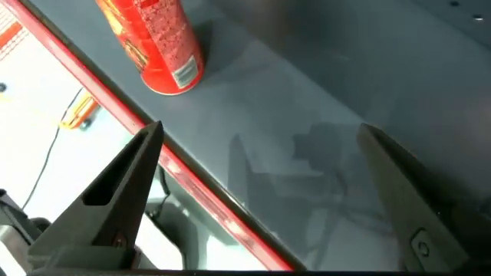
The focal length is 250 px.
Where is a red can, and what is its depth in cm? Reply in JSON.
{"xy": [150, 26], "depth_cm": 17.3}
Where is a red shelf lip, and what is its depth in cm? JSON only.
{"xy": [229, 221], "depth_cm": 23.3}
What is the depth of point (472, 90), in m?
0.26
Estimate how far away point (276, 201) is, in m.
0.23
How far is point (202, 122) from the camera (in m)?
0.25
